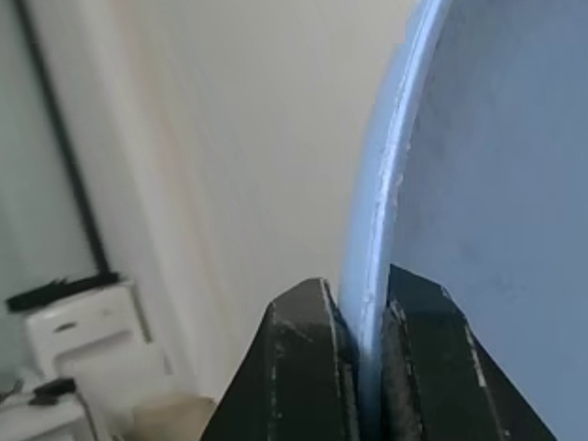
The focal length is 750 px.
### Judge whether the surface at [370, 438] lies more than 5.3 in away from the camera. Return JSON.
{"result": false}

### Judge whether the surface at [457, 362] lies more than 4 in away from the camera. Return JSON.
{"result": false}

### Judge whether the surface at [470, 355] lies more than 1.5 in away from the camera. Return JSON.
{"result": true}

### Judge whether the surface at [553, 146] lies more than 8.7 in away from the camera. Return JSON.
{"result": false}

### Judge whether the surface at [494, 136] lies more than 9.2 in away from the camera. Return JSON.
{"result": false}

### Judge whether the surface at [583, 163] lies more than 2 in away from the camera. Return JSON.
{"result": true}

